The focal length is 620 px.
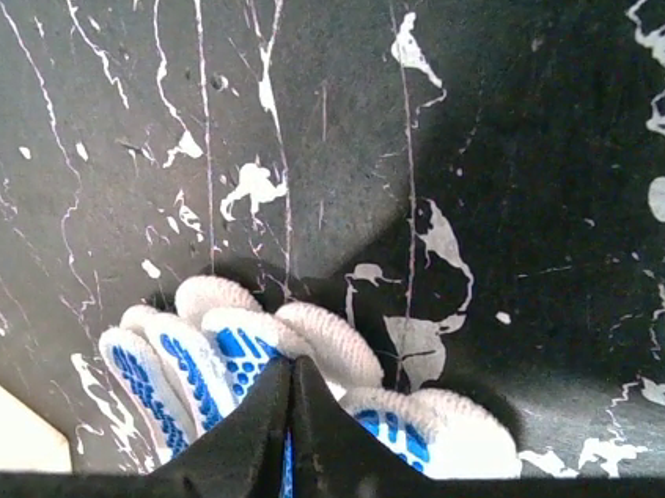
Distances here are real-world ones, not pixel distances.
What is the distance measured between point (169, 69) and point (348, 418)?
0.08 m

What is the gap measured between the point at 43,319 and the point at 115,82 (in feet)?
0.43

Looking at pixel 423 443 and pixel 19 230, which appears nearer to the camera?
pixel 423 443

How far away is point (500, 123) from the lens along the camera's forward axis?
96 mm

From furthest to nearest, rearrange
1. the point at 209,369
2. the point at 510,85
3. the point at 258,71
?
the point at 209,369 > the point at 258,71 > the point at 510,85

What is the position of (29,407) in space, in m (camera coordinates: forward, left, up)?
(0.299, 0.154, -0.080)

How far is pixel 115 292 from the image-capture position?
18.9 centimetres

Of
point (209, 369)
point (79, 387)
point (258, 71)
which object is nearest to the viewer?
point (258, 71)

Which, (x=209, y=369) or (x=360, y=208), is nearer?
(x=360, y=208)

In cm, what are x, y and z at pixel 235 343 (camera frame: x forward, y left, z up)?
(14.3, 2.3, -2.2)

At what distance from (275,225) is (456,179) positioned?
0.145 ft

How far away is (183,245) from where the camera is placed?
0.512 feet

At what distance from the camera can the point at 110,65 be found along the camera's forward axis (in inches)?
5.27

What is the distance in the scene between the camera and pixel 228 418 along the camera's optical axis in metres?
0.10

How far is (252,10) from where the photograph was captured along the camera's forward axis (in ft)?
0.35

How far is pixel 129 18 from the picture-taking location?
124 millimetres

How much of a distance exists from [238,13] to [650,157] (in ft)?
0.23

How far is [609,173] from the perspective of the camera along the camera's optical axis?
9.2cm

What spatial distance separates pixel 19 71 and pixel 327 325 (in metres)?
0.10

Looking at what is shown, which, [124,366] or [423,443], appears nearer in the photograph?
[423,443]

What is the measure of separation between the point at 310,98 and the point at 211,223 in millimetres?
47

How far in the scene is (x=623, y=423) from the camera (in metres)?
0.11

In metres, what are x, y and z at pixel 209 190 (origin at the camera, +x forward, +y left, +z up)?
(0.139, 0.028, 0.013)
